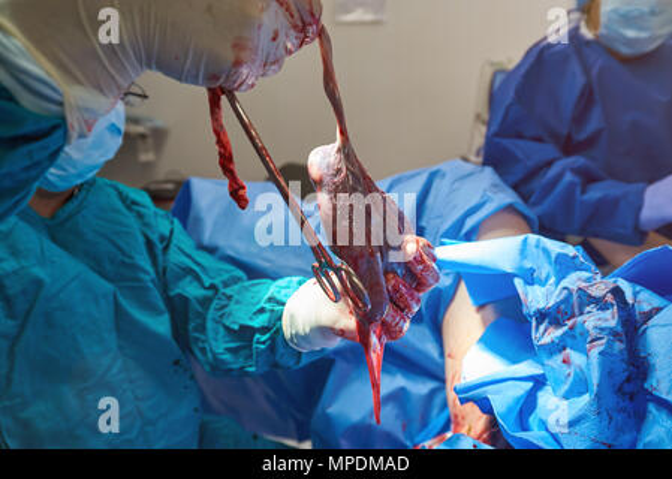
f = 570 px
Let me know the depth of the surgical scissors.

18.1 inches

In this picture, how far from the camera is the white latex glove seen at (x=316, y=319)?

22.7 inches

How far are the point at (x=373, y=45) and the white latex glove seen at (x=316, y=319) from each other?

12.0 inches

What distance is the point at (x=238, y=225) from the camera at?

33.5 inches

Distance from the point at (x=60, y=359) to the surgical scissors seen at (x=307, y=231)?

13.0 inches

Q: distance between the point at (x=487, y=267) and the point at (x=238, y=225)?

15.4 inches

